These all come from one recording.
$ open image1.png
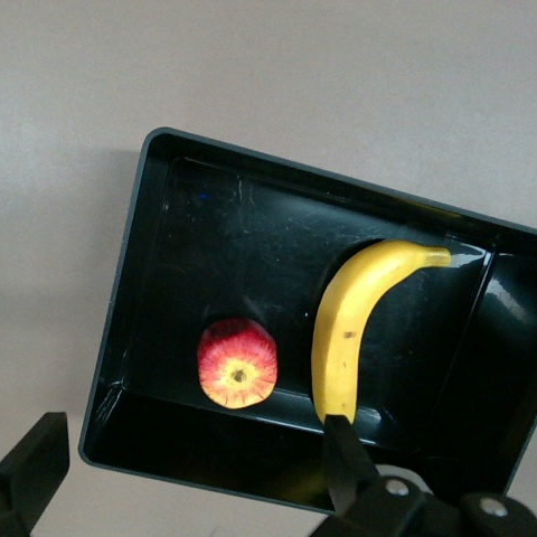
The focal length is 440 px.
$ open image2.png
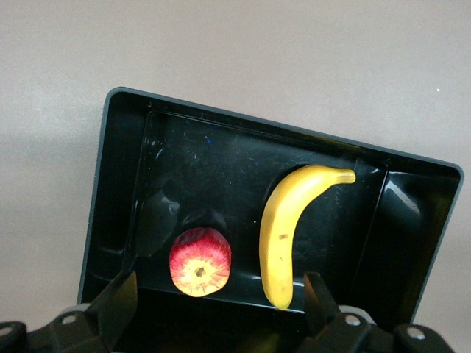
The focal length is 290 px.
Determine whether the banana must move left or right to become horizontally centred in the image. left
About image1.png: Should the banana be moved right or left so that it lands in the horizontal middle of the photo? left
